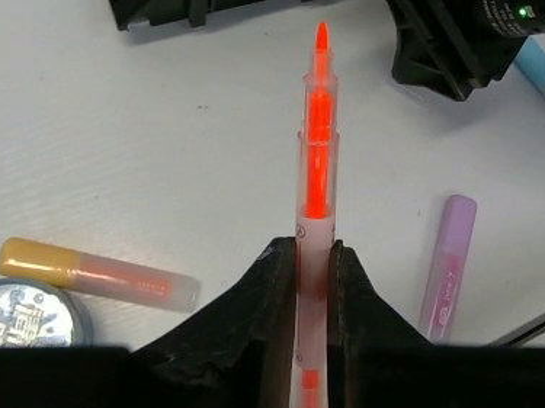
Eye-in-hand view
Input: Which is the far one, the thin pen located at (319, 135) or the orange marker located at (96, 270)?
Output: the orange marker
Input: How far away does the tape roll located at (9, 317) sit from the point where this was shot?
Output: about 29.9 centimetres
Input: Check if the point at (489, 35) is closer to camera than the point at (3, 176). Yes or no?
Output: yes
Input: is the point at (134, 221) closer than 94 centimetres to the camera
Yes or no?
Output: yes
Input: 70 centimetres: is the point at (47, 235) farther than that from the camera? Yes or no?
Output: no
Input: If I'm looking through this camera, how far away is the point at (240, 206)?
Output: about 40.1 centimetres
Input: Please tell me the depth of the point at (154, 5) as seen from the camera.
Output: about 37.7 centimetres
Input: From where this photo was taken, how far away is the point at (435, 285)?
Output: about 40.4 centimetres
